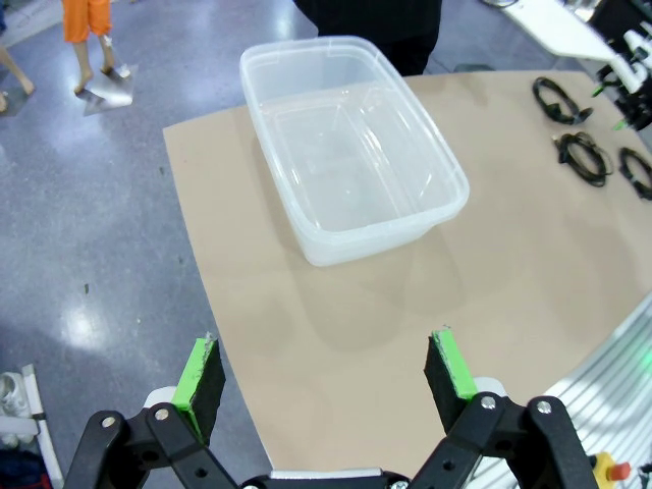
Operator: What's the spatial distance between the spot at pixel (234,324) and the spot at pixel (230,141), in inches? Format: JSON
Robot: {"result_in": 11.1}
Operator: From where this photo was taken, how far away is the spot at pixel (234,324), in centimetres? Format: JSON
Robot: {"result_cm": 42.1}
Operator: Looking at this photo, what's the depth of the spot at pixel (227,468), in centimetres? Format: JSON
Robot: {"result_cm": 108.2}
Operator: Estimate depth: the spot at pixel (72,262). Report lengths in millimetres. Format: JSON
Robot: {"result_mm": 1310}
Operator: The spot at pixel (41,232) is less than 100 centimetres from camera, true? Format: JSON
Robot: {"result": false}
